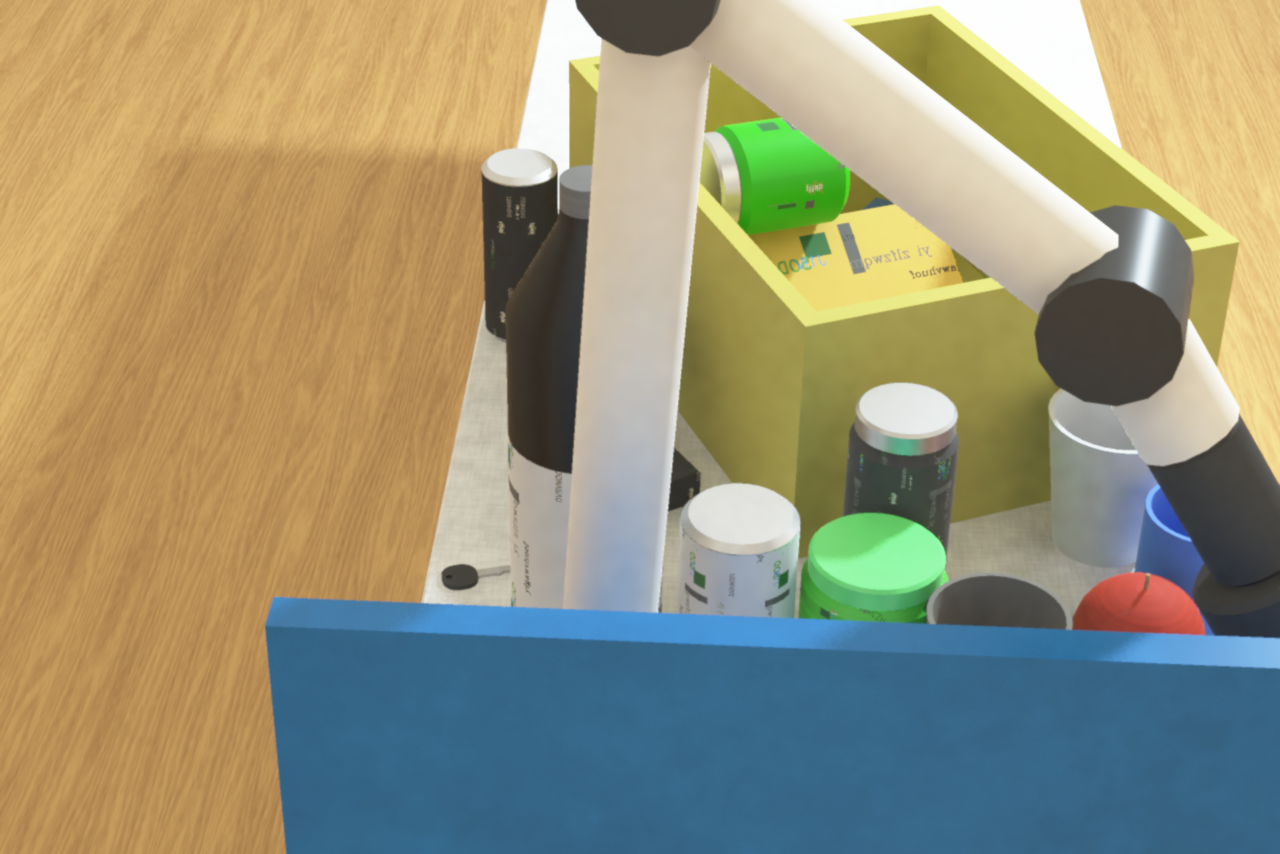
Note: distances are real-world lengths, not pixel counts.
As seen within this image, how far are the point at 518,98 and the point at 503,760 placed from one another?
262.7 cm

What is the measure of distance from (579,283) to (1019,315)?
33.6cm

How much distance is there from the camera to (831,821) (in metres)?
1.004

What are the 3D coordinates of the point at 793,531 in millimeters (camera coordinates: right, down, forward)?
(84, 57, 1261)

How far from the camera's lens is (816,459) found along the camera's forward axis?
1.404m

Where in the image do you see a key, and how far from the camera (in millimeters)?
(468, 575), 1417 millimeters

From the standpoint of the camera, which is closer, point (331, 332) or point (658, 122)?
point (658, 122)

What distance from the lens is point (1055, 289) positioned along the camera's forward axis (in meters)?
0.971

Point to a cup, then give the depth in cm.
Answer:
(1095, 483), 139.7 cm

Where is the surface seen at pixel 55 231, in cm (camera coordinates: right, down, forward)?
(-80.1, -26.8, 315.8)

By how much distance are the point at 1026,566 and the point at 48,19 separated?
2.724m

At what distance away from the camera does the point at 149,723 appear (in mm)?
2303

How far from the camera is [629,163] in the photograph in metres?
0.985

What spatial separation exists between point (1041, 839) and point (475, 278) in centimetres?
213.3

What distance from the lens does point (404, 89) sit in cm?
355.7

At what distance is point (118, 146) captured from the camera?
11.083 feet

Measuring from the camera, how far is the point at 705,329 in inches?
59.14

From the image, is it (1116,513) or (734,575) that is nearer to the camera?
(734,575)
